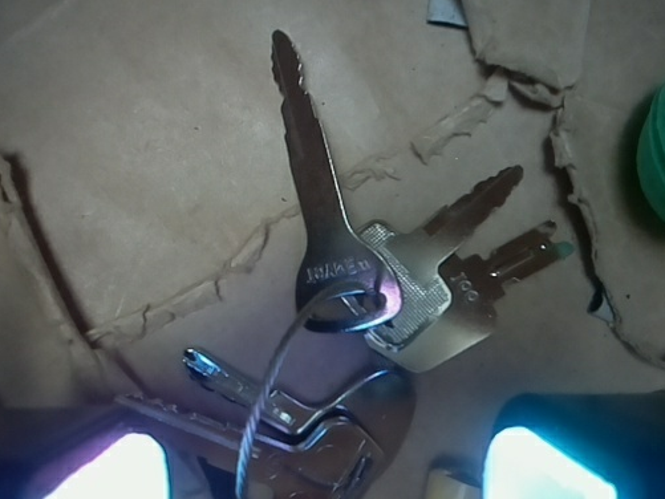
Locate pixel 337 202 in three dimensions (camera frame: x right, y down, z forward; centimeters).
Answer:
(0.1, -1.0, 9.1)

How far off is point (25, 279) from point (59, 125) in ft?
0.10

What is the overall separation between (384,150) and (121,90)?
0.174ft

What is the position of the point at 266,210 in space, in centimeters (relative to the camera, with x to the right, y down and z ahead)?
(-1.3, -0.8, 8.9)

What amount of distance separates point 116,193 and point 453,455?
0.300 ft

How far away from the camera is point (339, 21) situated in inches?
3.55

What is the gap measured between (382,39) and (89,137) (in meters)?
0.06

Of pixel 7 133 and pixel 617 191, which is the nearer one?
pixel 7 133

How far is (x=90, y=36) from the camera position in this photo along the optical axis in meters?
0.08

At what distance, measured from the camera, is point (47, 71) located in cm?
7.9

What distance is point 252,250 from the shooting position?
8.8 cm

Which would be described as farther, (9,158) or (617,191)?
(617,191)

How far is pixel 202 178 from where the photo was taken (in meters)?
0.09

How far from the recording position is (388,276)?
90mm

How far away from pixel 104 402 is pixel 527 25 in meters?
0.12

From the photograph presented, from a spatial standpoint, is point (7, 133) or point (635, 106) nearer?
point (7, 133)

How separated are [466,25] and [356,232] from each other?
1.94 inches

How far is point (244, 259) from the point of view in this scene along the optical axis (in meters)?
0.09

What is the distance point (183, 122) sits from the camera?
0.09m

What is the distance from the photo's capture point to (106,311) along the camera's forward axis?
8.2 centimetres

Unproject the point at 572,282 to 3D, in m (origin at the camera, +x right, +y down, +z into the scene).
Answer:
(0.055, 0.007, 0.101)
